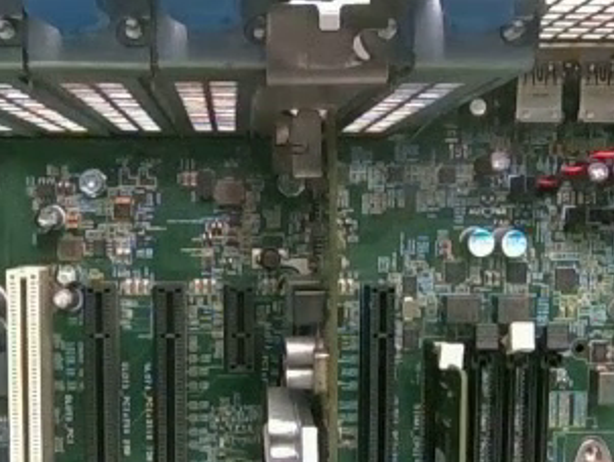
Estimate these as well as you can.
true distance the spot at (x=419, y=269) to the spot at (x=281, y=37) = 126 millimeters
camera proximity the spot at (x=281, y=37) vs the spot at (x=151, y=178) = the spot at (x=281, y=37)
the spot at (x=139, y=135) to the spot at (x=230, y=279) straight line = 50 millimeters
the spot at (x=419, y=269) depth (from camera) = 242 millimeters
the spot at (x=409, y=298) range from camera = 241 millimeters
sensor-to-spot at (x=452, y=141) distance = 242 millimeters
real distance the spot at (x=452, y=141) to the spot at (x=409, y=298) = 48 millimeters
